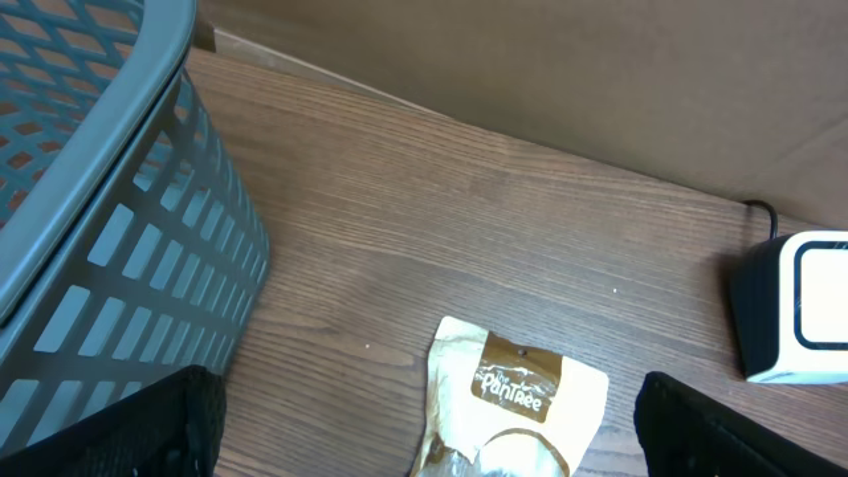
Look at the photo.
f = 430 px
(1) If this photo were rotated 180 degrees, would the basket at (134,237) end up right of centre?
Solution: Yes
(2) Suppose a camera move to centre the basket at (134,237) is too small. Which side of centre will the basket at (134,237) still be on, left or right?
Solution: Left
